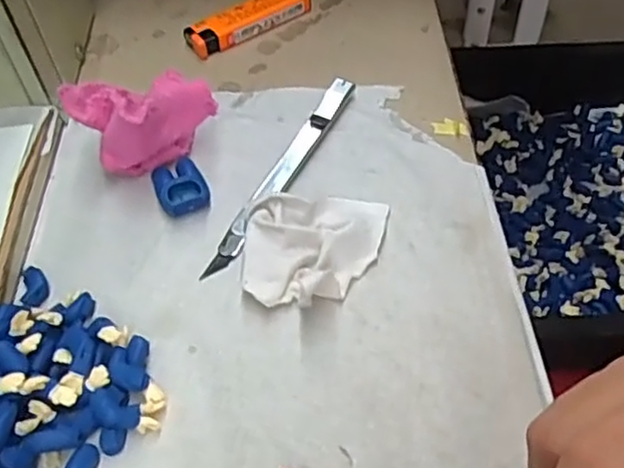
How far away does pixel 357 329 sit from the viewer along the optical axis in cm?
28.7

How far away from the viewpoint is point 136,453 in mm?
258

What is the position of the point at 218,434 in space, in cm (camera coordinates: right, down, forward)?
(-3.6, 7.8, 26.1)

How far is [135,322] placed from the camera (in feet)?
0.962

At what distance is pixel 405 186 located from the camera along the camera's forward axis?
1.092ft

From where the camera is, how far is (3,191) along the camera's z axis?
316mm

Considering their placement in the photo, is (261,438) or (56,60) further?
(56,60)

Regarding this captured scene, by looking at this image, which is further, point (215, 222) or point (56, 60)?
point (56, 60)

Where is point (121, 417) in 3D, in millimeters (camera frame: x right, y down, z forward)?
(-72, 70, 255)

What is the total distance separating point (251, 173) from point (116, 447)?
14.8 centimetres

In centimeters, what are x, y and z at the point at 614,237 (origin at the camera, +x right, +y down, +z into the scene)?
(26.3, 0.3, 58.9)

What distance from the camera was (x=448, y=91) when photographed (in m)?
0.377

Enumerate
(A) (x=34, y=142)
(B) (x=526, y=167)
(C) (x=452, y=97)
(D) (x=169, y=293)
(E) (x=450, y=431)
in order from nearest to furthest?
(E) (x=450, y=431), (D) (x=169, y=293), (A) (x=34, y=142), (C) (x=452, y=97), (B) (x=526, y=167)

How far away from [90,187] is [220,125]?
0.076 meters

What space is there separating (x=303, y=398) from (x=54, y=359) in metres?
0.101

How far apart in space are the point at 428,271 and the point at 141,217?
140 mm

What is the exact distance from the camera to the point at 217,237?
1.049 feet

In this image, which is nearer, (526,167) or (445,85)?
(445,85)

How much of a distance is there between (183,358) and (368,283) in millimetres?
87

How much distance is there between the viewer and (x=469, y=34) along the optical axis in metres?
1.330

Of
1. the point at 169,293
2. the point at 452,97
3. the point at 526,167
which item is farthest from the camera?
the point at 526,167

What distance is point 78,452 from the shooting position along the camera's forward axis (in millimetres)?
253

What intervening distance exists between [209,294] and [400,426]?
4.02 inches
